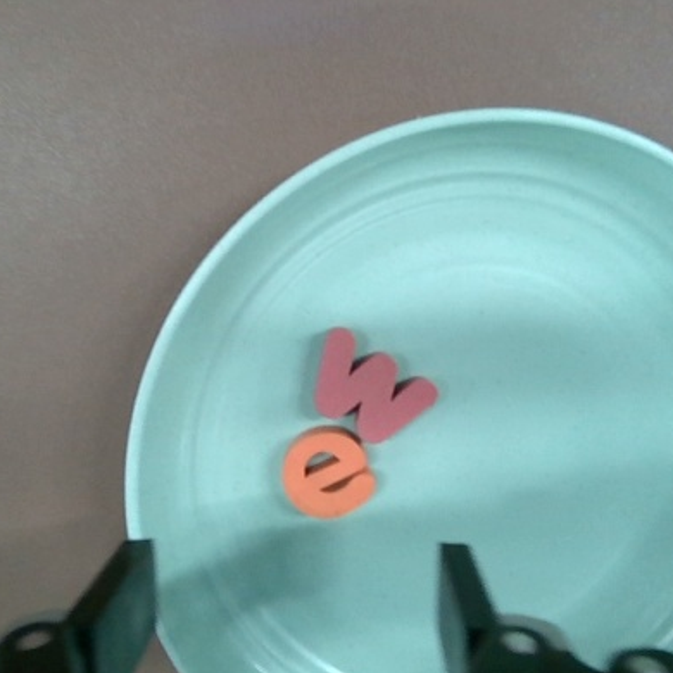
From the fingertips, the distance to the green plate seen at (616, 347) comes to 0.113 metres.
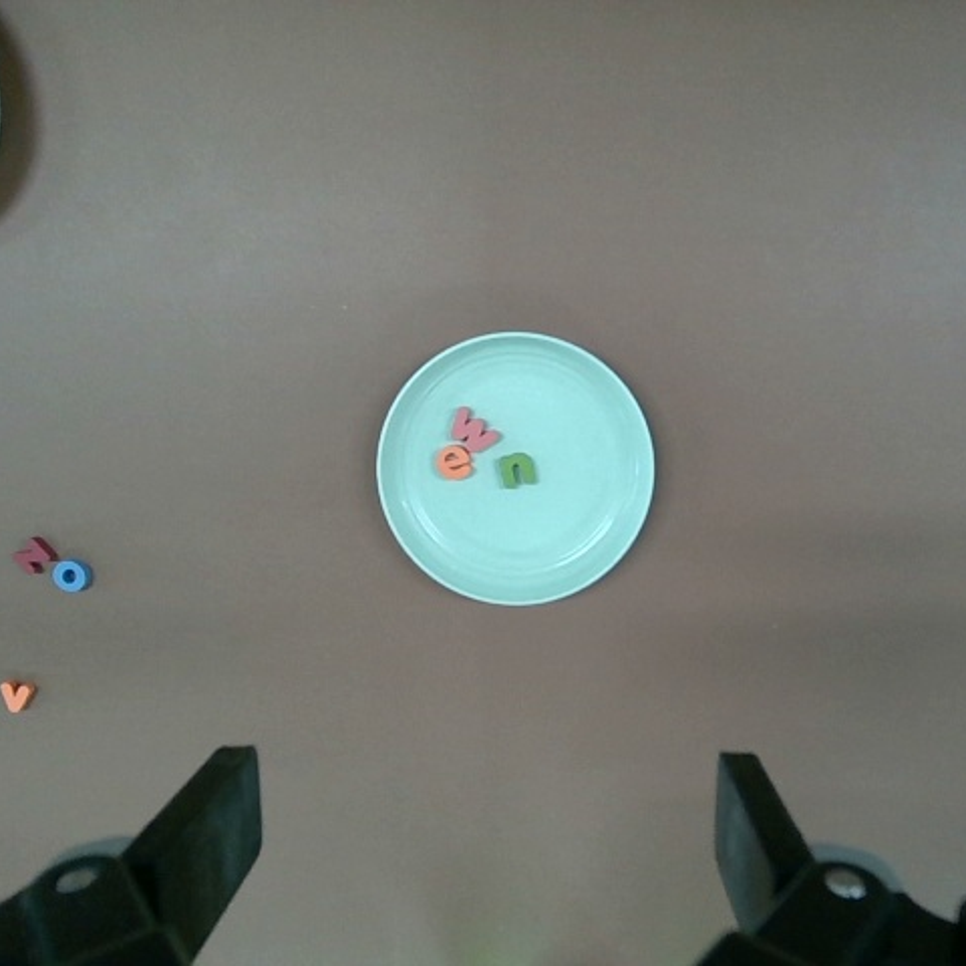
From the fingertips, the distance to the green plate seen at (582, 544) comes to 0.423 metres.
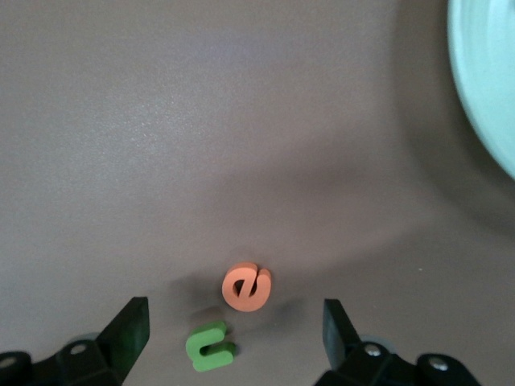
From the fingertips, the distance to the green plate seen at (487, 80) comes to 0.162 metres.
